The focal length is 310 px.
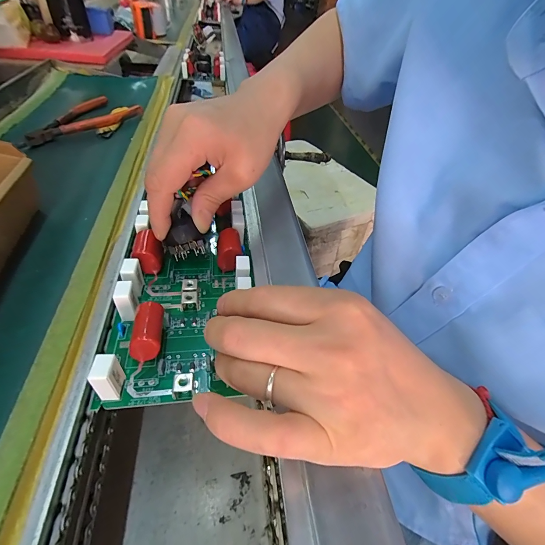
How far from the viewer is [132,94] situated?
1.589 ft

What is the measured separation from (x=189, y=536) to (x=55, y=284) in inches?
7.50

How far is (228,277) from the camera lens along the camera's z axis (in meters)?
0.236

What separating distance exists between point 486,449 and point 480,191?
0.433ft

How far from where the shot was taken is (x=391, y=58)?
0.250m

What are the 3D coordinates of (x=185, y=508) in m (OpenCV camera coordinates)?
(-0.061, 0.166, 0.216)

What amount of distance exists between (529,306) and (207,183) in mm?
210

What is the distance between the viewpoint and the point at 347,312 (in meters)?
0.129

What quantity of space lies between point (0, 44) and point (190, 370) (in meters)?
0.753

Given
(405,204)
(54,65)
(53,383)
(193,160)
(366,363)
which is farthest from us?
(54,65)

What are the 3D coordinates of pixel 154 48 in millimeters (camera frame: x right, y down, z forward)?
(-312, -594, 817)

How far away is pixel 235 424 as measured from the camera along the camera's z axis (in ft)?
0.358

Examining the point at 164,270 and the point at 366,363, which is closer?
the point at 366,363

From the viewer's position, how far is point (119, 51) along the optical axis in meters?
0.681

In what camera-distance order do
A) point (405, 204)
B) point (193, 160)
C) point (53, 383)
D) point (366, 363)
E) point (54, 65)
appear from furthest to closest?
point (54, 65) > point (405, 204) > point (193, 160) > point (53, 383) > point (366, 363)

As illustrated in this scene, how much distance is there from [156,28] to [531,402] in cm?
113.7

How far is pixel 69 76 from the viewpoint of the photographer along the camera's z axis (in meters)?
0.524

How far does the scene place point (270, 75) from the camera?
256 millimetres

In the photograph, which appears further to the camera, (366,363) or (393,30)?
(393,30)

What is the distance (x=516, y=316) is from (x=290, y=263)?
0.462 feet

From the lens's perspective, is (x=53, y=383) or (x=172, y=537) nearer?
(x=53, y=383)

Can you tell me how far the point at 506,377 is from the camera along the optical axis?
172mm

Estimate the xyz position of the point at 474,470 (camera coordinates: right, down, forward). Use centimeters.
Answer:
(9.2, 9.0, 14.0)
